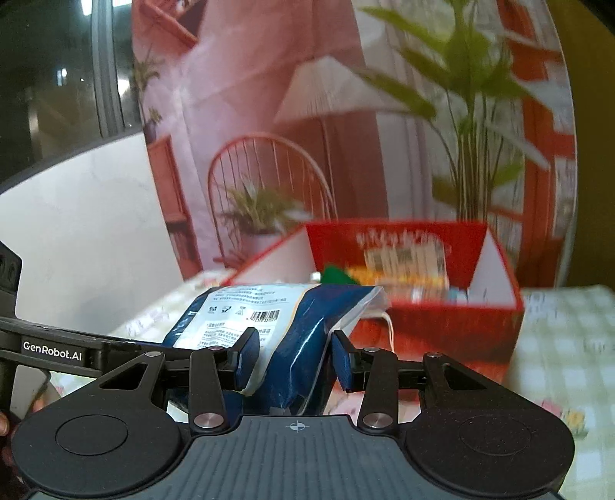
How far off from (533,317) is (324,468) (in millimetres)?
446

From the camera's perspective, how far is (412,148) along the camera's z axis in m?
0.466

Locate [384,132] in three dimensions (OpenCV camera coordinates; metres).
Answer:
(0.168, -0.253, 0.473)

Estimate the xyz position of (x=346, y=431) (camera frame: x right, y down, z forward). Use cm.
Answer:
(1.1, 3.5, 5.3)

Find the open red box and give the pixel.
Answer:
[423,292]

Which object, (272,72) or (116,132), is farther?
(116,132)

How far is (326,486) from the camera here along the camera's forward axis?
0.039m

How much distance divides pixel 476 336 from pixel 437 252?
22.5cm

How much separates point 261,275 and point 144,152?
1000 mm

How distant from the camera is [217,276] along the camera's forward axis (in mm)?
685

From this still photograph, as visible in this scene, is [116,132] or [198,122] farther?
[116,132]

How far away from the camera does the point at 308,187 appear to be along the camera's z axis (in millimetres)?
600

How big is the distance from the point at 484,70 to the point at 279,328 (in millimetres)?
526

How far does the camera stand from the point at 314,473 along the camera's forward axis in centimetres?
4.3

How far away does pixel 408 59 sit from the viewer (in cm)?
37.9

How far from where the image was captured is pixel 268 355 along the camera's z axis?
0.426 feet

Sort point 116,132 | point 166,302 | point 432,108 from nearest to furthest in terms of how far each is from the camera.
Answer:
point 432,108
point 166,302
point 116,132

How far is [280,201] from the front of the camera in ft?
2.140
